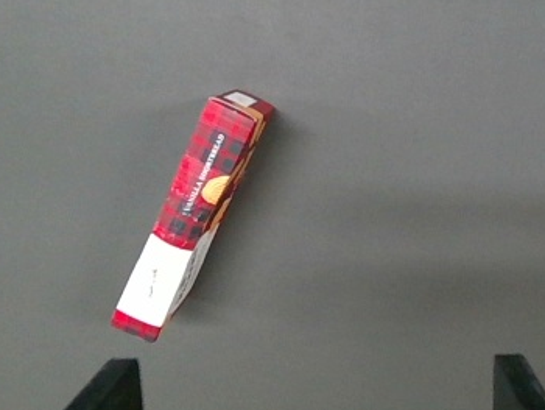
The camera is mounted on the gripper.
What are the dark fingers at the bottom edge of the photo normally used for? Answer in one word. Gripping
depth of the red box @ (196, 215) 49.9 centimetres.
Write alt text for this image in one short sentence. A slim red plaid package rests on a grey surface.
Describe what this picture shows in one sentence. A long red plaid box with a white section lies on a plain grey surface, with two dark gripper fingertips at the bottom edge of the view.
